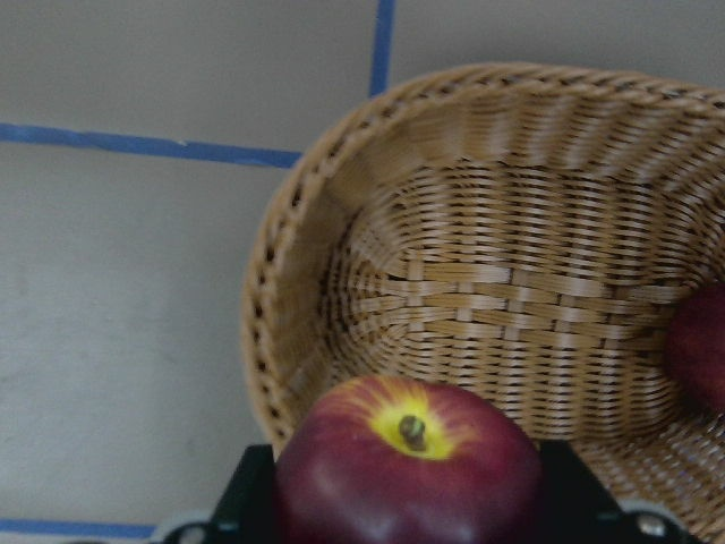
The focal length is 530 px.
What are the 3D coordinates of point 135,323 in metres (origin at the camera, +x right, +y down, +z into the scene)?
(-0.135, 0.030, 0.311)

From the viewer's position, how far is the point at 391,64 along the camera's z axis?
29.9 centimetres

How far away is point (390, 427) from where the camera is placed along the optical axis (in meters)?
0.150

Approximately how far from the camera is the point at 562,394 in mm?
331

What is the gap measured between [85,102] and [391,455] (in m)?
0.263

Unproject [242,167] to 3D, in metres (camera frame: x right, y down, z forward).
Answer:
(-0.070, -0.060, 0.302)

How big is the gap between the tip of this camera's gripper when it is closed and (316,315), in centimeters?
15.5

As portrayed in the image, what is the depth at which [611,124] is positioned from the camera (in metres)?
0.273

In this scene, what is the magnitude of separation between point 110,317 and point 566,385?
11.04 inches

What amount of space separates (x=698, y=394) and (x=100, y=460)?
0.356m

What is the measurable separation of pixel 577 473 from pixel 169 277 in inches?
9.82

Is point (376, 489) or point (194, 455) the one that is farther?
point (194, 455)

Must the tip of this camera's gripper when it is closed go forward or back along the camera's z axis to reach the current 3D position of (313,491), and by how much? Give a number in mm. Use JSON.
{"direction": "back", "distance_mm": 31}

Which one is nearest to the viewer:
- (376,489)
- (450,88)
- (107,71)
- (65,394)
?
(376,489)

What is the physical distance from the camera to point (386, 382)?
167 mm

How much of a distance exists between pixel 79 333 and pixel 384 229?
0.189 m

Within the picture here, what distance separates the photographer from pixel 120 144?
295 mm

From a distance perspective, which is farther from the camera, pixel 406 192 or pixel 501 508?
pixel 406 192

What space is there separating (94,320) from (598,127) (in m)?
0.301

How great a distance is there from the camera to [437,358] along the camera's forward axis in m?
0.321

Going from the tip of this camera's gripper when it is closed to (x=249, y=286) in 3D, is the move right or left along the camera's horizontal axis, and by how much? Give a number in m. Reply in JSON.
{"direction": "left", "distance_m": 0.066}

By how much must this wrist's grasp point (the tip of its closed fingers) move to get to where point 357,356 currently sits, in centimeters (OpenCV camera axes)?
(-1.6, -0.7, 15.6)

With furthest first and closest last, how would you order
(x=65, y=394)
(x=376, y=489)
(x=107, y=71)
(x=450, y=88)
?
1. (x=65, y=394)
2. (x=107, y=71)
3. (x=450, y=88)
4. (x=376, y=489)

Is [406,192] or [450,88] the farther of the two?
[406,192]

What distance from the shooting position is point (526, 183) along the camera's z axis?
1.018 feet

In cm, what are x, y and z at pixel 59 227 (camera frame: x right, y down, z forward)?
(-17.3, -2.5, 29.9)

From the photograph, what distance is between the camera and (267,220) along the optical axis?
244 millimetres
